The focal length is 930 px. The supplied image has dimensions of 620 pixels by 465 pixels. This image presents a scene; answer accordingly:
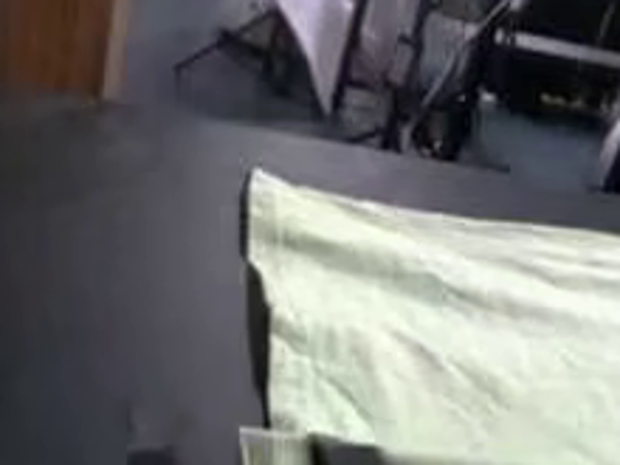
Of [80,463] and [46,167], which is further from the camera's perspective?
[46,167]

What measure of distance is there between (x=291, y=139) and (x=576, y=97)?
12.546 ft

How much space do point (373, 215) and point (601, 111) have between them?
3.916m

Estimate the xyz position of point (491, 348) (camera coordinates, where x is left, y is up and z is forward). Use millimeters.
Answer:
(-74, -48, 394)

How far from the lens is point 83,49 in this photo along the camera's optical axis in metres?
1.009

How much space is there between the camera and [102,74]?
99.5 cm

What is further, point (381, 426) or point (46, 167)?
point (46, 167)

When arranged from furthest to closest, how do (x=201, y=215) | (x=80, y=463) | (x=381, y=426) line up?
1. (x=201, y=215)
2. (x=381, y=426)
3. (x=80, y=463)

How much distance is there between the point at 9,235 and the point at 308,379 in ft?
0.480

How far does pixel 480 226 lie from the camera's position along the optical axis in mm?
509

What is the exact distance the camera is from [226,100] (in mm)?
3205

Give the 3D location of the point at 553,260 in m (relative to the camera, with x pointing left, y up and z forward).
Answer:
(-0.125, -0.015, 0.495)

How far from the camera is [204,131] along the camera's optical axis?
54.8 centimetres

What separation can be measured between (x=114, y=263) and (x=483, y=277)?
0.177 metres

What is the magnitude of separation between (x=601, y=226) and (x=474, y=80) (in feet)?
5.911

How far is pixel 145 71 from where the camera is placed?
10.854 ft

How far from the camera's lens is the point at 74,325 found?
13.33 inches

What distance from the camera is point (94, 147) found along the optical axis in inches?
19.35

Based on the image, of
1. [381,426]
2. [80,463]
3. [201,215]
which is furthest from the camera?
[201,215]

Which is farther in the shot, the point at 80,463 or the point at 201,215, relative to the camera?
the point at 201,215

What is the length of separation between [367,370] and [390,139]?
82.67 inches

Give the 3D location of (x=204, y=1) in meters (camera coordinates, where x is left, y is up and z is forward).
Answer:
(0.526, 1.128, 4.517)

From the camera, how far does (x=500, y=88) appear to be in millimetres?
4125
